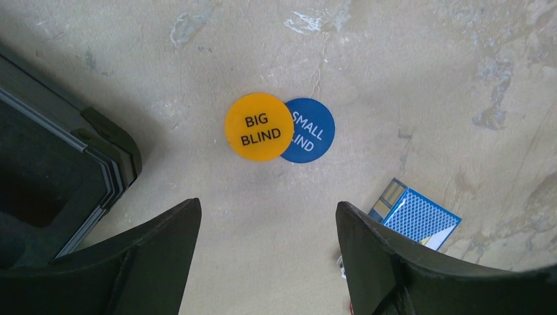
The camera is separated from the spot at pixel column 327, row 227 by 24.3 cm.
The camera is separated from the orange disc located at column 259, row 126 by 20.0 cm.
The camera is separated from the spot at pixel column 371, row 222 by 10.8 cm.
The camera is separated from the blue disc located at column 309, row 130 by 21.0 cm.
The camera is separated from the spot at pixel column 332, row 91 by 20.7 cm.
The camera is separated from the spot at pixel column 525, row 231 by 28.2 cm.
